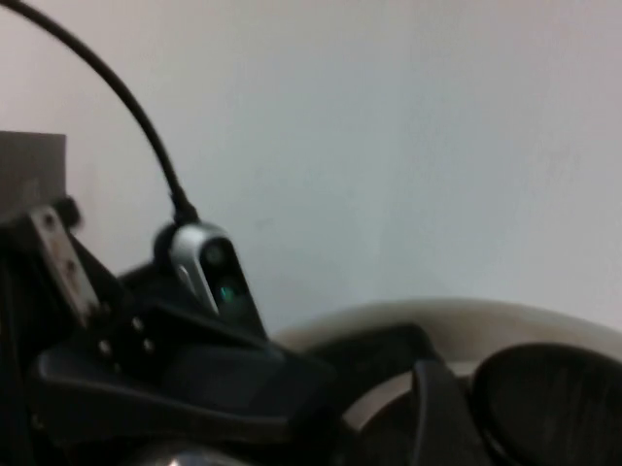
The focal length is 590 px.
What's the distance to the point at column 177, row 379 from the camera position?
approx. 14.0 centimetres
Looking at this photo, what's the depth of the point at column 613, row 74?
approx. 51.8 centimetres
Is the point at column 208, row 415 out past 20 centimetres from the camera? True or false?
false
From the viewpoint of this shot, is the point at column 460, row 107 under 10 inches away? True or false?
false
